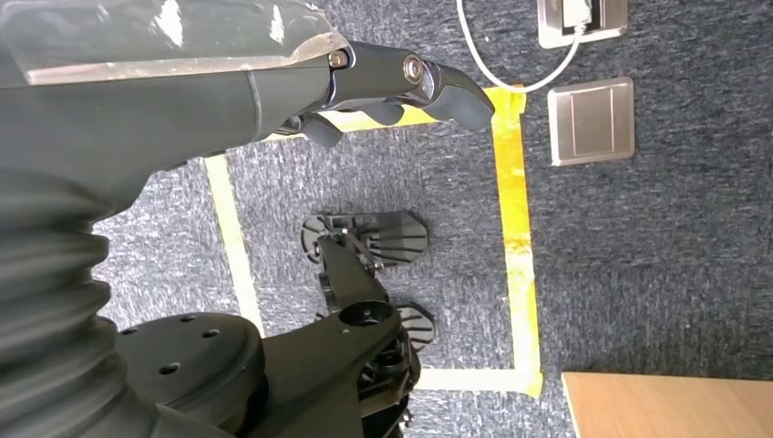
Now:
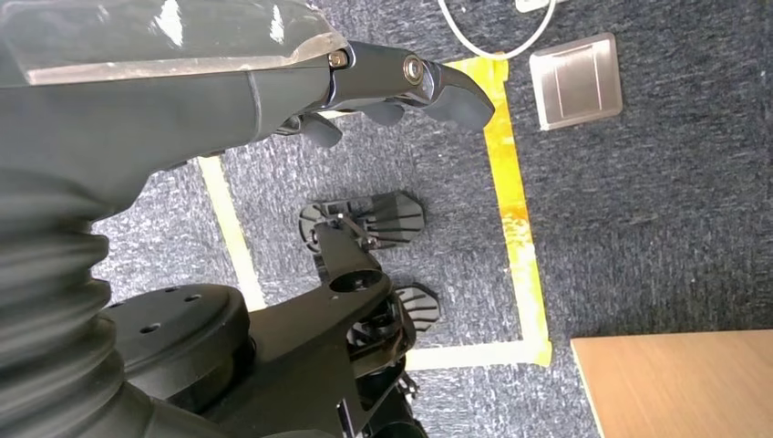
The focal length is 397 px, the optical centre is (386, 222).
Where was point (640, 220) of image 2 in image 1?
[641, 262]
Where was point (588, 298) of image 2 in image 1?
[583, 334]
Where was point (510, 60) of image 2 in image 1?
[528, 94]
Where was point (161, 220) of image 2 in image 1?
[161, 215]
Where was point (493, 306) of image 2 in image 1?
[488, 332]
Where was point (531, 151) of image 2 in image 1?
[541, 184]
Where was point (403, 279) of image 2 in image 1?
[401, 298]
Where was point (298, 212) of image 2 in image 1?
[301, 221]
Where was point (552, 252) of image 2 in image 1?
[552, 285]
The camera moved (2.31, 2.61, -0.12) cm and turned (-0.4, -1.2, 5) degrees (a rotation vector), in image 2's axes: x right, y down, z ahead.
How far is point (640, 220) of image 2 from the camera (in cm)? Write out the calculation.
Same point in image 1: (641, 262)
Lens distortion: small
Without the rotation = (641, 262) rotated by (0.4, 1.2, -5) degrees = (655, 237)
Shift in y = 237 − 220 = 17 px
Pixels from centre = 237 − 222 = 15 px
Depth = (focal length × move down − pixels from centre × move ahead) / shift = (397 × 2.61 − 15 × (-0.12)) / 17 = (1036.17 − (-1.8)) / 17 = 1037.97 / 17 = 61.1 cm
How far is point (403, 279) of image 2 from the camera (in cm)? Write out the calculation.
Same point in image 1: (401, 298)
Lens distortion: small
Without the rotation = (401, 298) rotated by (0.4, 1.2, -5) degrees = (416, 293)
Shift in y = 293 − 279 = 14 px
Pixels from centre = 293 − 222 = 71 px
Depth = (focal length × move down − pixels from centre × move ahead) / shift = (397 × 2.61 − 71 × (-0.12)) / 14 = (1036.17 − (-8.52)) / 14 = 1044.69 / 14 = 74.6 cm
